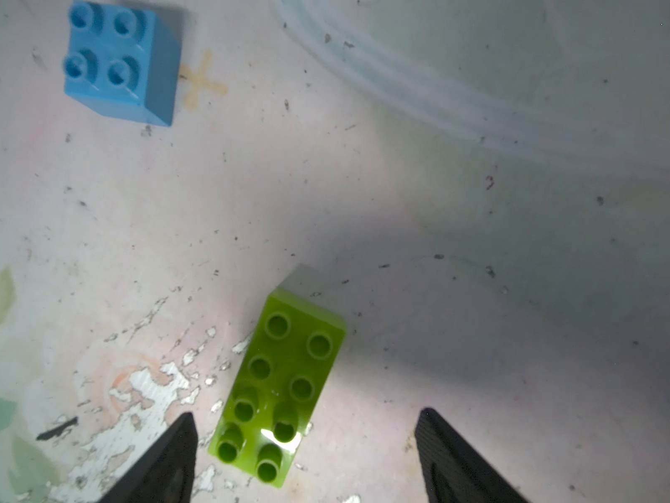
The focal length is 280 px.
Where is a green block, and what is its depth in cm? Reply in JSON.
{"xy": [298, 336], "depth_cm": 10.4}
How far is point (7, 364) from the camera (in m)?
0.13
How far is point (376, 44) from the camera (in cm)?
11.7
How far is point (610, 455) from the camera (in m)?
0.12
